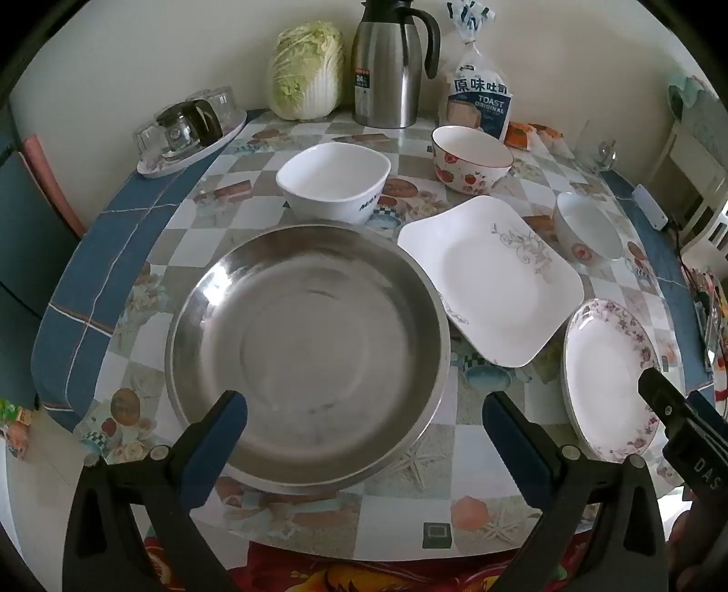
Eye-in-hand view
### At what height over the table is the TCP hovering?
9.0 cm.

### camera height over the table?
22.2 cm.

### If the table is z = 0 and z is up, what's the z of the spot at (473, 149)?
3.8 cm.

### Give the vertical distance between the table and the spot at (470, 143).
4.4 cm.

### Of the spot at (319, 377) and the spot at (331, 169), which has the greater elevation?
The spot at (331, 169).

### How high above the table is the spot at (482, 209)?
2.3 cm.

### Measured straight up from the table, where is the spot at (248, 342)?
0.0 cm.

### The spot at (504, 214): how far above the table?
2.4 cm.

